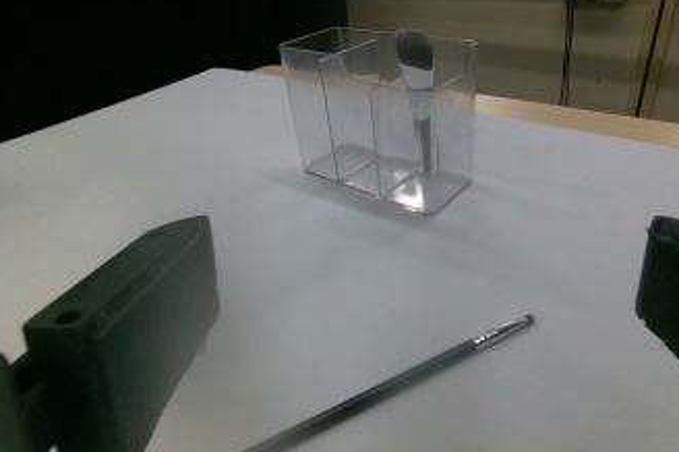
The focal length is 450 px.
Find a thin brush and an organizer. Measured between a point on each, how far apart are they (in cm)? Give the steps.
Thin brush: pixel (404, 380), depth ≈ 19.5 cm
Organizer: pixel (384, 123), depth ≈ 28.0 cm
Difference across the image ≈ 12.6 cm
Depth difference = 28.0 - 19.5 = 8.5 cm
Straight-line distance = √(difference across the image² + depth difference²) = √(12.6² + 8.5²) = 15.2 cm
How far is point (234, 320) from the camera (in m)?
0.233
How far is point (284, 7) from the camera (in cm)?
128.5
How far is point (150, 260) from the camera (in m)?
0.072
